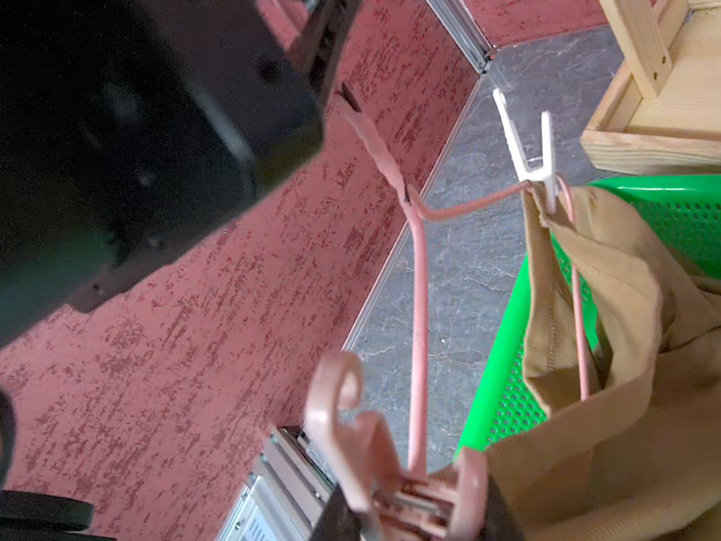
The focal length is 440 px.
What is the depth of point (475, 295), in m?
0.579
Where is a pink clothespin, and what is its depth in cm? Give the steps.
Location: (441, 527)
Opposite edges: (306, 405), (477, 537)
Apparent size = √((477 - 306)² + (537 - 405)²) = 216 px
Physical size ≈ 3.8 cm
Distance = focal length × physical size / apparent size = 440 × 3.8 / 216 = 7.7 cm
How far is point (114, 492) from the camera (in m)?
0.591
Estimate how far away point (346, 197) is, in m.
0.738
